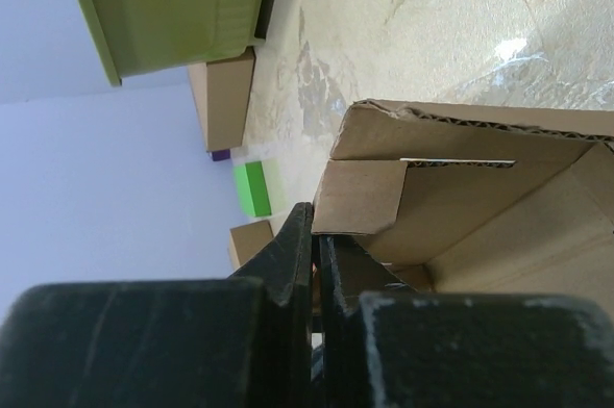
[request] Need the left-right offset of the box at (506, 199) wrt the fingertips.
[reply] right 7.2 centimetres
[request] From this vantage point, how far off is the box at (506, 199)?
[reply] roughly 15.5 centimetres
